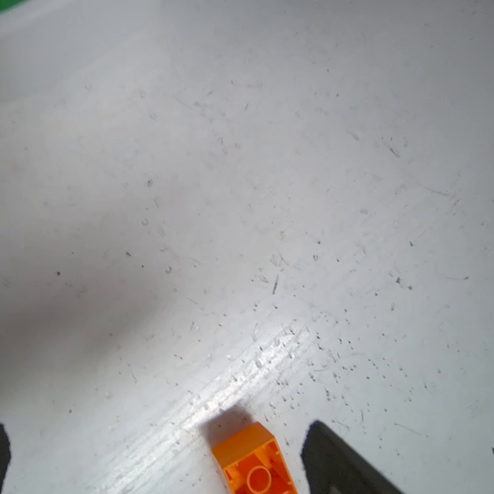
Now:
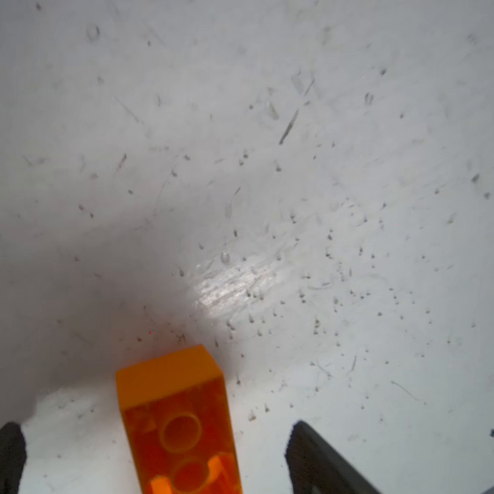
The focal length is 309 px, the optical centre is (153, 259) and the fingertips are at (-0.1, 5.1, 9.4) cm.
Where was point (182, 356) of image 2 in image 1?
[248, 431]
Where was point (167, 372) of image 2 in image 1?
[241, 443]
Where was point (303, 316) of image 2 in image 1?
[317, 390]
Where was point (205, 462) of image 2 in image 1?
out of view
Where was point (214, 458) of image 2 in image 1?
out of view
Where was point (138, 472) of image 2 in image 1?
out of view
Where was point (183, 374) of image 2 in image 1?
[251, 443]
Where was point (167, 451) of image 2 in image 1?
[254, 493]
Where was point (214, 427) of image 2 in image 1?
[278, 474]
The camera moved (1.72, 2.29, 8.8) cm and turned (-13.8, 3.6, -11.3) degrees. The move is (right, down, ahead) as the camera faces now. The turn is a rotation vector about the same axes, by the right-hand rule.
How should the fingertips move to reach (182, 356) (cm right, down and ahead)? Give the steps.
Match in image 1: (248, 431)
Lens distortion: small, but non-square pixels can throw off triangulation
Depth by eye ≈ 10.7 cm
Right of the camera ≈ 1.0 cm
Down from the camera ≈ 3.1 cm
From the fingertips = (right, down, depth) - fingertips = (1.0, 3.1, 10.7) - (-0.1, 5.1, 9.4) = (1.1, -2.0, 1.3) cm
Between the fingers? no
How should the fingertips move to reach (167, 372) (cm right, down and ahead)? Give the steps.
Match in image 1: (241, 443)
Lens distortion: small, but non-square pixels can throw off triangulation
Depth by eye ≈ 9.9 cm
Right of the camera ≈ 0.4 cm
Down from the camera ≈ 3.4 cm
From the fingertips = (right, down, depth) - fingertips = (0.4, 3.4, 9.9) - (-0.1, 5.1, 9.4) = (0.5, -1.7, 0.5) cm
Between the fingers? maybe
